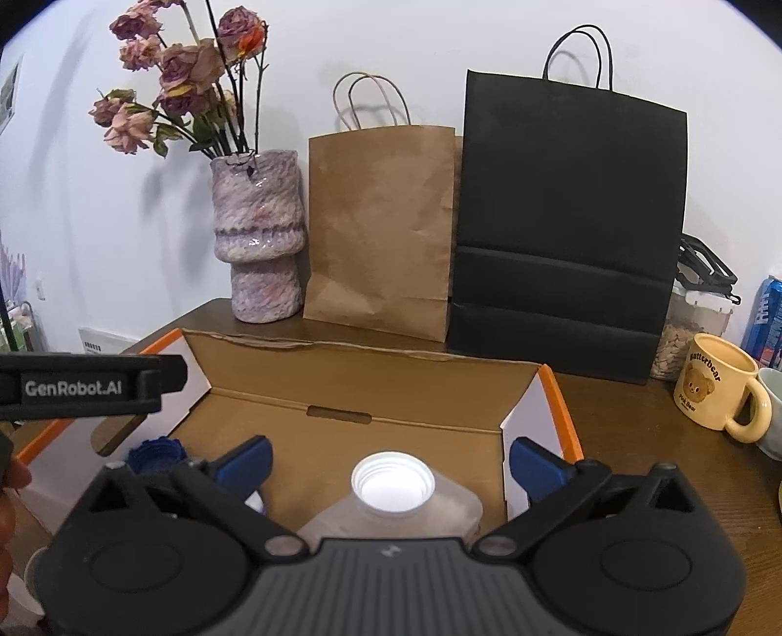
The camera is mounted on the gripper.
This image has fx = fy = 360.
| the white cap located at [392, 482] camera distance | 17.5 cm |
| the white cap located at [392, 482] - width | 4.2 cm |
